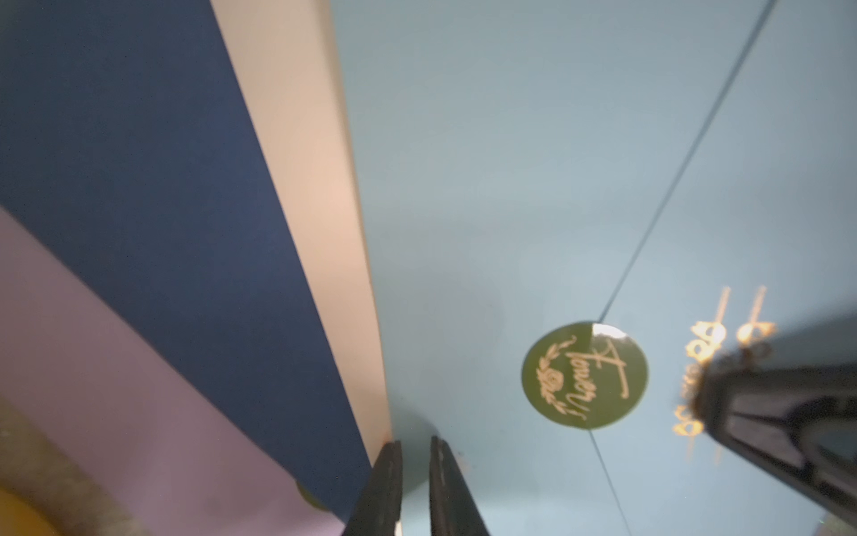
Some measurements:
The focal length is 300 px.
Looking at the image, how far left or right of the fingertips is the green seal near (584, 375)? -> Something like 5.1 cm right.
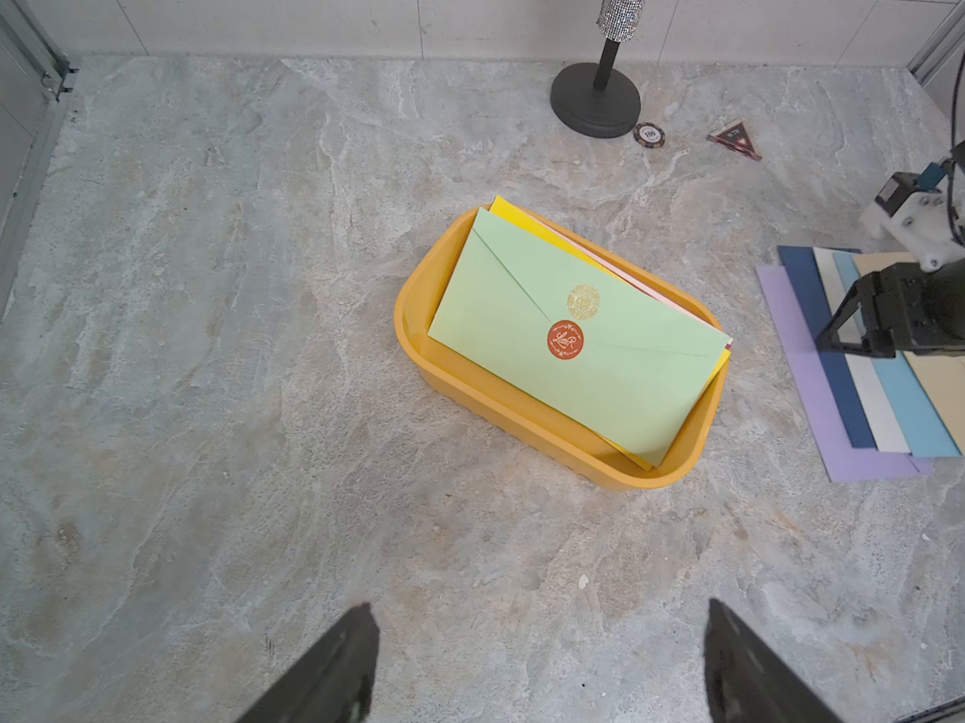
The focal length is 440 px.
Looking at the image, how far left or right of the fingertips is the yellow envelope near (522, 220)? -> Something like 1.7 cm left.
